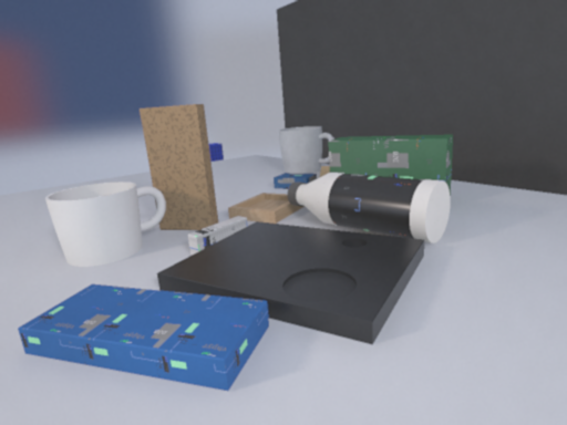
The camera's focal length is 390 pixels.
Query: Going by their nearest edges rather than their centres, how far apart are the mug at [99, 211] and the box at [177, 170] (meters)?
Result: 0.009 meters
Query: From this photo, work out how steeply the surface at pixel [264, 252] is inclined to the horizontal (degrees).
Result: 0 deg
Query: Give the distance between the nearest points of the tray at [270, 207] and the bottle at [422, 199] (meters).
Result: 0.009 meters
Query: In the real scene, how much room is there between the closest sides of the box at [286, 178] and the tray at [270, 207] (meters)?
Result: 0.088 meters
